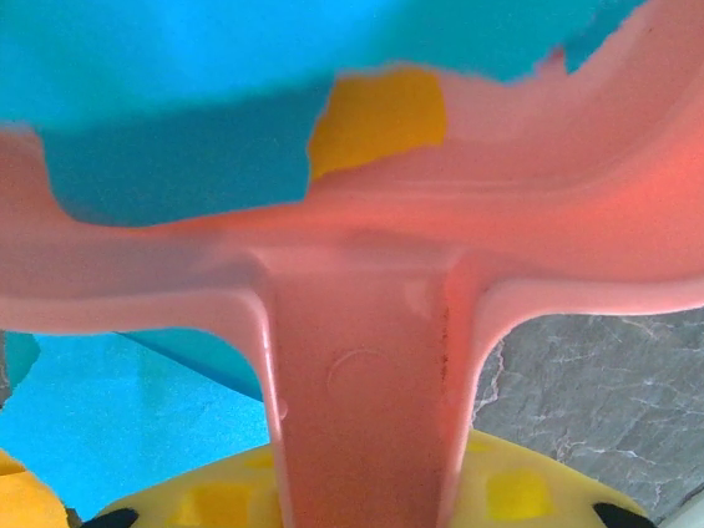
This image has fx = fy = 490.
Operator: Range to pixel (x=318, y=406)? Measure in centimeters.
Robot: The camera is 6.4 centimetres from pixel (x=318, y=406).
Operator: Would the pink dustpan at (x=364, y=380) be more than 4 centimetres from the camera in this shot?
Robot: Yes
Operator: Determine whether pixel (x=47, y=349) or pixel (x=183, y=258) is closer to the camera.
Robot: Pixel (x=183, y=258) is closest.
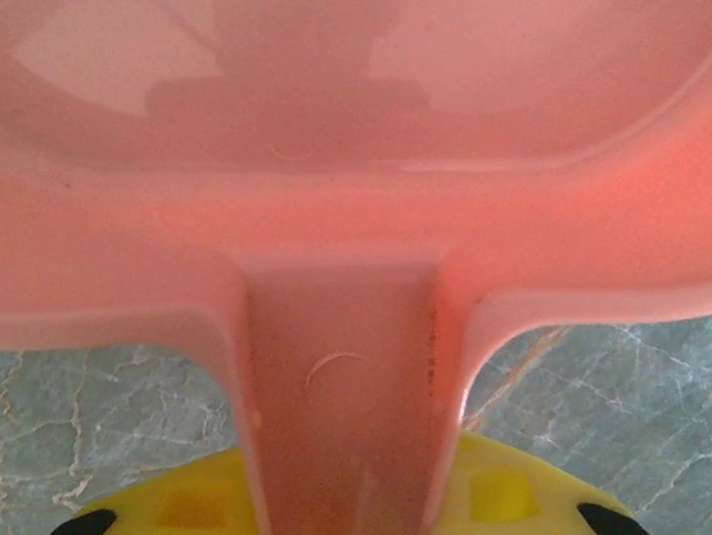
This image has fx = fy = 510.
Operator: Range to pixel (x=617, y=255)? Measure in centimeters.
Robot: The camera is 6.1 centimetres from pixel (x=617, y=255).
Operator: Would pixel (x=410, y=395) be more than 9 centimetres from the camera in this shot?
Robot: No
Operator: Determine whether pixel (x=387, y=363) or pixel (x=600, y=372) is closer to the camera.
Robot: Pixel (x=387, y=363) is closest.
